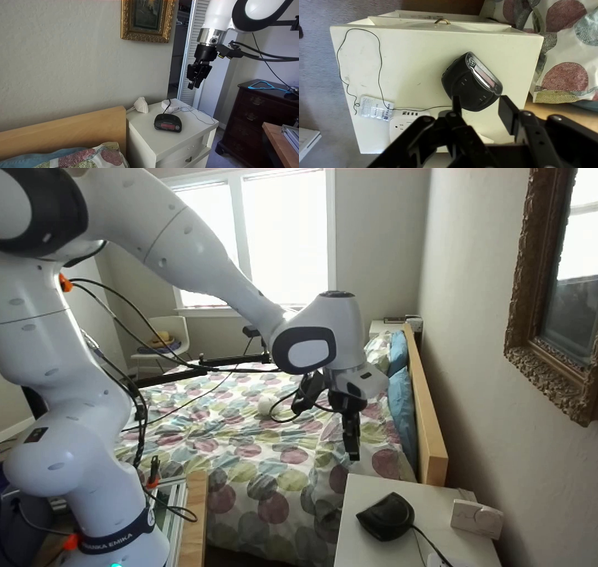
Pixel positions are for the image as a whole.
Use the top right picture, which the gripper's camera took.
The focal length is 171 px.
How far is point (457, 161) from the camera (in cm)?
8.6
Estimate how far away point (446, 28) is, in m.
0.422
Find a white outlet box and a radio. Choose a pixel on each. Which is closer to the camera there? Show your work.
White outlet box: at (401, 123), depth: about 41.2 cm
Radio: at (472, 86), depth: about 36.9 cm
Comparison: 36.9 < 41.2
Answer: radio
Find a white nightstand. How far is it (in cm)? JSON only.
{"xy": [416, 55], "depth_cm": 38.2}
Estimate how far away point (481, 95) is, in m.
0.381
